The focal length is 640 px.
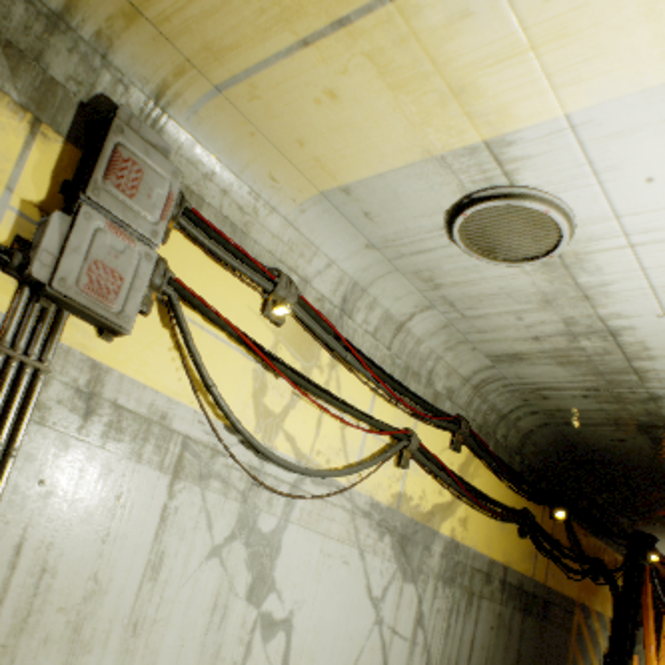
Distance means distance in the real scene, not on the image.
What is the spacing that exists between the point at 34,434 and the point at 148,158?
1.77 meters

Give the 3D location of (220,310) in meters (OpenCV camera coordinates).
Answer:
(-0.81, -0.12, 4.56)

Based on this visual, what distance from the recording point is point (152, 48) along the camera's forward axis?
397 centimetres

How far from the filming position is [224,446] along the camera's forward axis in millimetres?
4327

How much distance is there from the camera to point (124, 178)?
384cm

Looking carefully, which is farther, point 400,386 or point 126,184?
point 400,386

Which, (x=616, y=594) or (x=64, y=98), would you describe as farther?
(x=616, y=594)

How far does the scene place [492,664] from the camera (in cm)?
733

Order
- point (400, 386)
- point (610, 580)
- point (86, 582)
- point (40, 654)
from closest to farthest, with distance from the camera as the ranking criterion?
point (40, 654)
point (86, 582)
point (400, 386)
point (610, 580)

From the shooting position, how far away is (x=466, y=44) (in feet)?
11.6

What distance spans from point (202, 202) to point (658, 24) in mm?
2722

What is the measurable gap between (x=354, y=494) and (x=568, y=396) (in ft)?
9.73

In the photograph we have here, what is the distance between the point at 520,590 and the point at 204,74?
7039mm

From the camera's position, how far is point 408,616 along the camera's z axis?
6.05m

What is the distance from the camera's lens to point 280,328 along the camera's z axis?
501 cm

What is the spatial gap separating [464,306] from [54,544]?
13.0 feet

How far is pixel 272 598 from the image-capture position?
15.3 feet

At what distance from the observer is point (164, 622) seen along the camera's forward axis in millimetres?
3888

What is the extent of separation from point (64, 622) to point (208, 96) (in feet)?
10.9

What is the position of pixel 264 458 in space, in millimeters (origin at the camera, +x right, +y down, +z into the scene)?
(-527, 981, 4741)

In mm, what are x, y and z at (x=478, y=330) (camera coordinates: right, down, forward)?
(1361, 39, 6272)

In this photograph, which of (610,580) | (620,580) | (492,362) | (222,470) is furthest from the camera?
(620,580)
